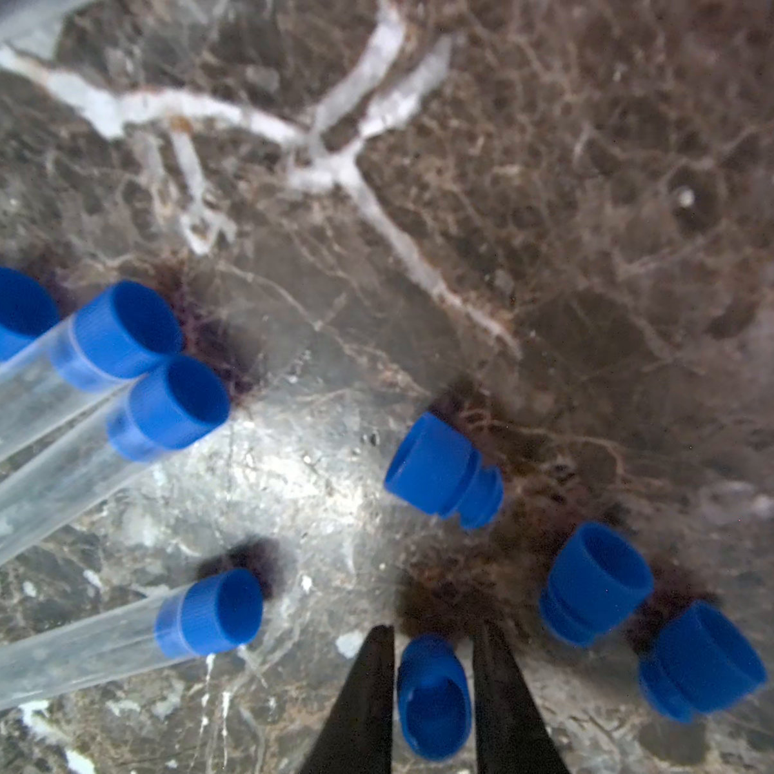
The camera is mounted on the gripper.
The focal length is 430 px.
| gripper advance to level with the test tube @ (177, 404) | 0.8 cm. |
| gripper lateral delta to the test tube @ (177, 404) | 4.7 cm left. |
| in-hand camera vertical offset from the gripper axis to the test tube @ (177, 404) | 5.1 cm up. |
